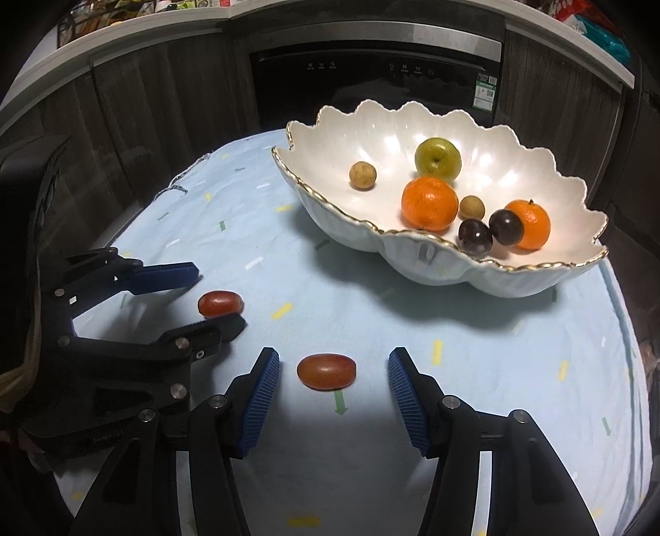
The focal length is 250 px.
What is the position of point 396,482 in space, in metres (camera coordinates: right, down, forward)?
(0.029, 0.093, 0.090)

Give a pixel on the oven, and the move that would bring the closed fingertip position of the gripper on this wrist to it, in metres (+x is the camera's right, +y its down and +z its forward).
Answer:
[371, 78], offset (0.079, -0.485, 0.284)

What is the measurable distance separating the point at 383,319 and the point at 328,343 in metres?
0.035

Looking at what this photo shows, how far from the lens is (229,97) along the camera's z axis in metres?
0.490

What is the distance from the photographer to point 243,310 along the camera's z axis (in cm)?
15.6

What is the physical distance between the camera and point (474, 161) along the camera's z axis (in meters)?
0.243

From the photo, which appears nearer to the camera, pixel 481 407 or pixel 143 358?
pixel 143 358

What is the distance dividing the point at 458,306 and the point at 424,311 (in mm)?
24

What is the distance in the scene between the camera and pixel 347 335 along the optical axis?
0.143 metres

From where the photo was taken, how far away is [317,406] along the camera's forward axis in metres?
0.118

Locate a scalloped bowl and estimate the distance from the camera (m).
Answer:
(437,264), 0.103 m

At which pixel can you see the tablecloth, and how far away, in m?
(288, 264), 0.179 m

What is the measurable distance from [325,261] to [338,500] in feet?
0.490

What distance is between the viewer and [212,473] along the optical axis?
0.046 meters

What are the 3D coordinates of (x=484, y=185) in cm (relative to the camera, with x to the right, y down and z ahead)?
(16.6, -10.9, 23.0)

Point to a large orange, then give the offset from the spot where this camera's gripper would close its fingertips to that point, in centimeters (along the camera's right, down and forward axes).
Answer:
(430, 204), offset (6.7, -9.3, 3.5)

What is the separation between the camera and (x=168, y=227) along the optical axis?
0.717 feet

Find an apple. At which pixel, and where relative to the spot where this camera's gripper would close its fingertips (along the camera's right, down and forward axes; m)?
(437, 156), offset (0.094, -0.155, 0.071)

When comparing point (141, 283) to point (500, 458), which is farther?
point (141, 283)

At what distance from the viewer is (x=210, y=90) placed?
1.381 feet

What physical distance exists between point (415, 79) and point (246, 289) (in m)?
0.536

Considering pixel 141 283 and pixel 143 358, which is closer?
pixel 143 358

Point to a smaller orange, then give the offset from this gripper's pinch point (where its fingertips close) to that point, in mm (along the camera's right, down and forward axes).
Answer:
(529, 224), offset (147, -82, 18)
